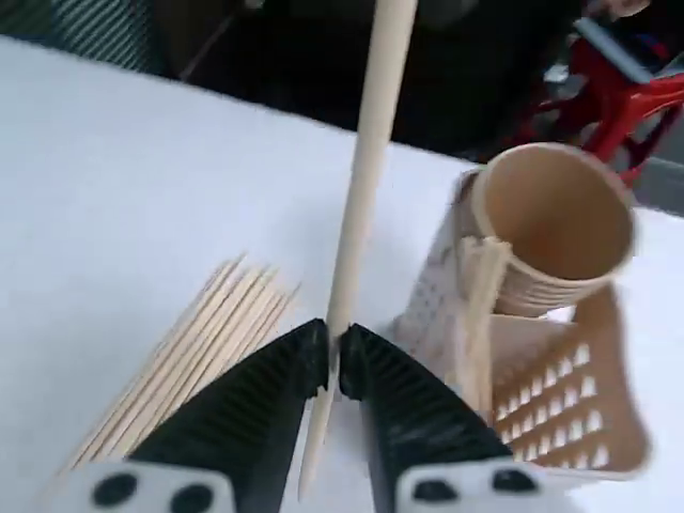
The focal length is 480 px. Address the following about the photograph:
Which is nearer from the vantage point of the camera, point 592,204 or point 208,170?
point 592,204

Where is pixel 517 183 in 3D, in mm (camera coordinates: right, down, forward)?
(92, -34, 246)

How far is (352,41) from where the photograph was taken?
627mm

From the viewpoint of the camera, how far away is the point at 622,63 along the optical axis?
1.111 metres

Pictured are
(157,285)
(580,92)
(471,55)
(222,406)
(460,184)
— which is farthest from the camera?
(580,92)

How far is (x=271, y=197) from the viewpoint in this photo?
42.6 centimetres

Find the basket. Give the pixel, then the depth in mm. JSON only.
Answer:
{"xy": [566, 417], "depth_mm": 253}

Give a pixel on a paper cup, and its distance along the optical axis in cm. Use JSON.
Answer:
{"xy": [556, 230], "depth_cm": 25.7}

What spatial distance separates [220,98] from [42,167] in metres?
0.173

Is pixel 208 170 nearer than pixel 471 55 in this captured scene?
Yes

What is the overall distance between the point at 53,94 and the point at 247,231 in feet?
0.834

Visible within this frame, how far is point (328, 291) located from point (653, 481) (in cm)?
25.9

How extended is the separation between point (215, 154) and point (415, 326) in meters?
0.257

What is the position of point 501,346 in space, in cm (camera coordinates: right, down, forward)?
(9.1, 5.3, 26.7)

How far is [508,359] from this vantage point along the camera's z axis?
0.283m

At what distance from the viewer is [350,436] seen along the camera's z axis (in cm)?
32.5

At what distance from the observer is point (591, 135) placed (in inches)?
49.41

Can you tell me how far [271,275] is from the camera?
1.262ft

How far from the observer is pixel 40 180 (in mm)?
421
